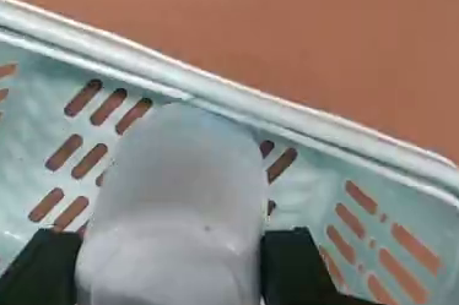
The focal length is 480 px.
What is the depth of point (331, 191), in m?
0.344
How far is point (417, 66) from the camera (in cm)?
33.9
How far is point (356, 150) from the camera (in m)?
0.185
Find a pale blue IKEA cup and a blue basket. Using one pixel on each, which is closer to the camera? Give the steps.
Pale blue IKEA cup: pixel (168, 223), depth ≈ 11.7 cm
Blue basket: pixel (335, 126), depth ≈ 18.5 cm
Comparison: 11.7 < 18.5
Closer to the camera: pale blue IKEA cup
